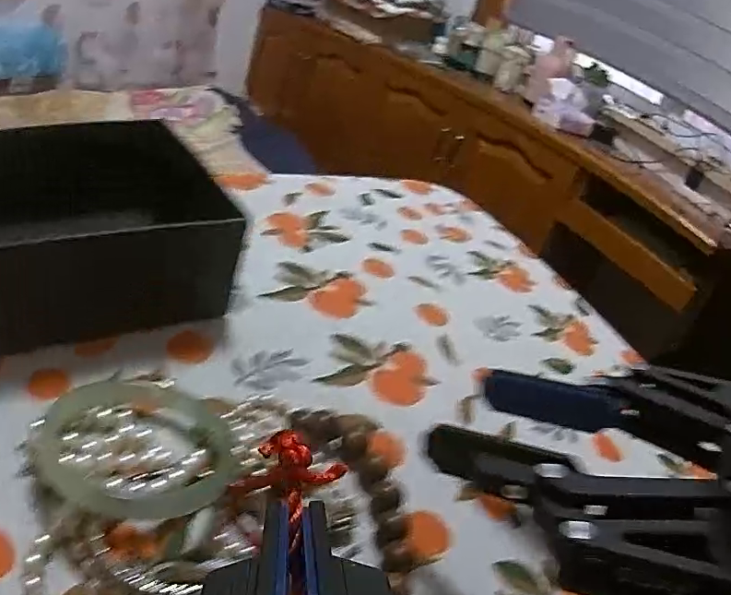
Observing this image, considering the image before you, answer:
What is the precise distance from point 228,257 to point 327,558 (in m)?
0.180

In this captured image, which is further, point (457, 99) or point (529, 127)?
point (457, 99)

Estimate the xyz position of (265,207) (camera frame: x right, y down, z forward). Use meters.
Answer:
(-0.067, -0.063, 0.384)

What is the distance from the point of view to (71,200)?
0.998 feet

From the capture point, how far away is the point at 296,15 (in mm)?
2021

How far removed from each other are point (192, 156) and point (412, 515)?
212 millimetres

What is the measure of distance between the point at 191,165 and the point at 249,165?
954 millimetres

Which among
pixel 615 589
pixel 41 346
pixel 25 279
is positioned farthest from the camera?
pixel 41 346

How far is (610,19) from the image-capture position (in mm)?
1585

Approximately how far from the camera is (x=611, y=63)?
5.342 ft

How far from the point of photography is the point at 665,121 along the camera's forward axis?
154.1 centimetres

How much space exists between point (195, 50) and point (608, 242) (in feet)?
5.486

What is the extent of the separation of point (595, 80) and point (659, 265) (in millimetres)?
680

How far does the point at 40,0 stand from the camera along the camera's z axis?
62.20 inches

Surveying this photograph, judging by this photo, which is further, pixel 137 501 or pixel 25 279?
pixel 25 279

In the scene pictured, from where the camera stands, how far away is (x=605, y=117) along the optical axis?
1597 millimetres

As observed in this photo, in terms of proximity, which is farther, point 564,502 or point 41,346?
point 41,346

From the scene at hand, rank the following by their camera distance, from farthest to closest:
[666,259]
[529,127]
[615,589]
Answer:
[529,127]
[666,259]
[615,589]

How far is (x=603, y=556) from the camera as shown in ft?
0.403

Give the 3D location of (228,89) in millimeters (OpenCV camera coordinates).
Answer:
(-559, -907, 2270)

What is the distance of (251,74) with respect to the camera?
2.289m

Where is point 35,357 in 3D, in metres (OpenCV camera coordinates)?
(-0.142, 0.023, 0.215)

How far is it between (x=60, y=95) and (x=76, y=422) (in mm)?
1364
